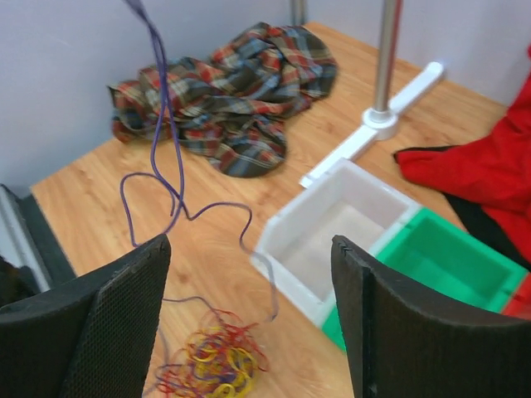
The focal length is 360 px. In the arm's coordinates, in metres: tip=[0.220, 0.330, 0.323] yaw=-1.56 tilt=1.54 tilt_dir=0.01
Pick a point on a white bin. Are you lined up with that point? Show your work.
White bin: at (350, 206)
Spot straight below the gripper: (293, 390)
Offset right in the picture ≈ 0.095 m
Offset up in the picture ≈ 0.237 m
Picture right, in the arm's axes = (cos(yaw), sin(yaw)) = (cos(-1.56), sin(-1.56)) = (0.011, -1.000)
Picture up, in the arm's axes = (-sin(yaw), cos(yaw)) = (1.000, 0.011)
Move = offset right × picture right + offset up × picture up = 0.095 × (0.011, -1.000) + 0.237 × (1.000, 0.011) = (0.238, -0.092) m
Target = tip + move = (0.220, 0.330) + (0.238, -0.092) = (0.458, 0.238) m
Length of the move = √(0.238² + (-0.092)²) = 0.255 m
Lined up (within 0.02 m)? 0.255 ≥ 0.02, so no
